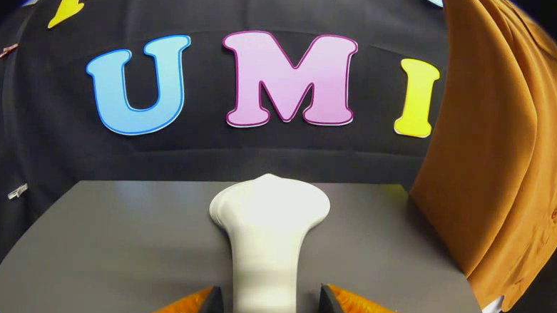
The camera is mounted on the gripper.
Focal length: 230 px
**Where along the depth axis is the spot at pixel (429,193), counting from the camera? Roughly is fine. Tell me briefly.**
The spot at pixel (429,193) lies at roughly 22 cm from the camera.

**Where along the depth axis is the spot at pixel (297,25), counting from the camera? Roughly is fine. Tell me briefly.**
The spot at pixel (297,25) lies at roughly 54 cm from the camera.

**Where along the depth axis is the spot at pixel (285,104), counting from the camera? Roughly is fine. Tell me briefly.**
The spot at pixel (285,104) lies at roughly 63 cm from the camera.

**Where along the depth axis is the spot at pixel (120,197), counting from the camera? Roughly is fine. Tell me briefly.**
The spot at pixel (120,197) lies at roughly 28 cm from the camera.

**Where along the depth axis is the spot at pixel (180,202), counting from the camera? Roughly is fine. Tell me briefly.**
The spot at pixel (180,202) lies at roughly 27 cm from the camera.

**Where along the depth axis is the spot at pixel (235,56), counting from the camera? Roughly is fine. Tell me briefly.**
The spot at pixel (235,56) lies at roughly 56 cm from the camera.

